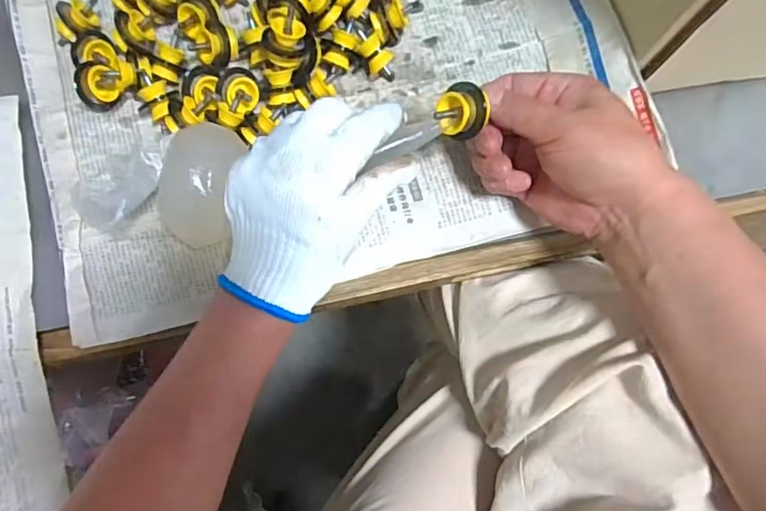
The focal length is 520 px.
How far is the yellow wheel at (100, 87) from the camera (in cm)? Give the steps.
Opposite edges: (75, 87), (127, 87)
Actual size ≈ 3.9 cm
Size in pixels = 127 - 75 = 52 px
Distance from the camera = focal length * actual size / size in pixels = 520 * 3.9 / 52 = 39.0 cm
